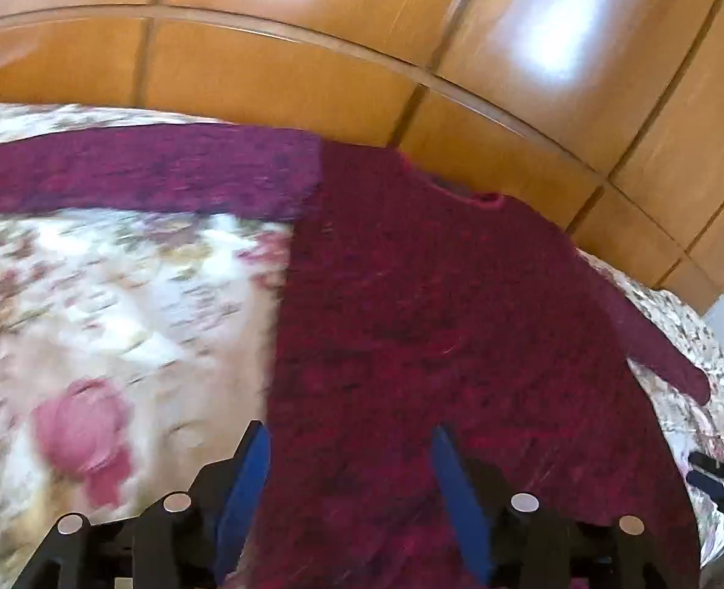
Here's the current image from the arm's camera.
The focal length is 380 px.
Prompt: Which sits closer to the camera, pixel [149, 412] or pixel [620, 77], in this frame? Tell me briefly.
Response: Pixel [149, 412].

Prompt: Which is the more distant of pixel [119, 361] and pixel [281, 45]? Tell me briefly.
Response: That would be pixel [281, 45].

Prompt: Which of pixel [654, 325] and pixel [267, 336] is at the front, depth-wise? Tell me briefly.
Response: Pixel [267, 336] is nearer.

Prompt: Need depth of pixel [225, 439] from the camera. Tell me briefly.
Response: I'd estimate 17.7 cm.

